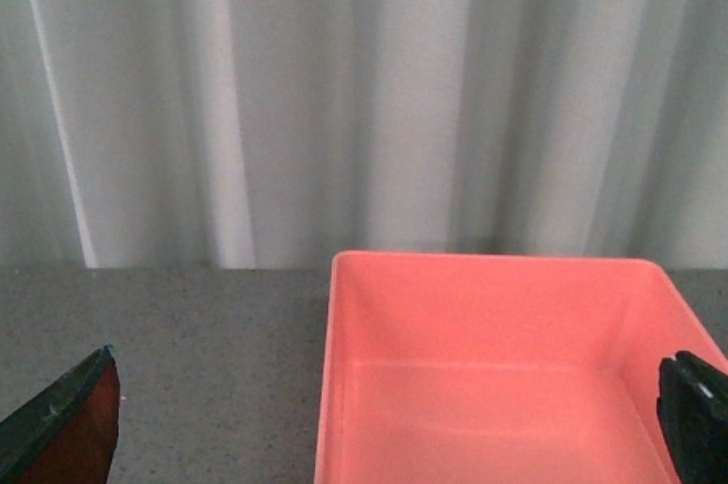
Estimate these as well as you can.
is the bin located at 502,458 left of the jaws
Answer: no
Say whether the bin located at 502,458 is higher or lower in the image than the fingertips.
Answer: lower
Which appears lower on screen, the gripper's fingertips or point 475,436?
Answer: point 475,436
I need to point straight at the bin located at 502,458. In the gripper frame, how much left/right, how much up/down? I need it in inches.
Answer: 4.6 in right, 11.9 in down
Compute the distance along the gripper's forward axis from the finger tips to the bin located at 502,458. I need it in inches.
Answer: 9.3 in
